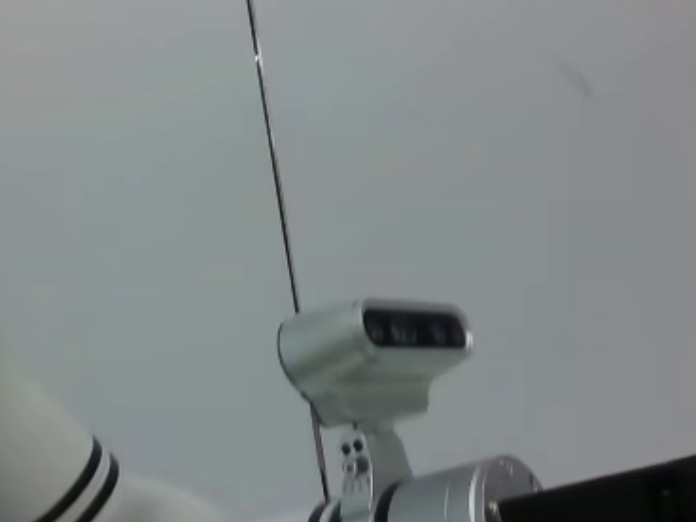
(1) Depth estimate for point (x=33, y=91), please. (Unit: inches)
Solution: Maybe 32.8 inches.
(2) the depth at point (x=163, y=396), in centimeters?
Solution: Its depth is about 83.3 centimeters.
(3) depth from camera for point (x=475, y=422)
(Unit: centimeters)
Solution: That's 86.4 centimeters.
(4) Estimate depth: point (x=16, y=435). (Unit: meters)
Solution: 0.481 meters.
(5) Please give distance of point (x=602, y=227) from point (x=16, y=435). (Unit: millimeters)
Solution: Estimated: 533 millimeters.
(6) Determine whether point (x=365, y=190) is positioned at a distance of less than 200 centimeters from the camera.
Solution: Yes.
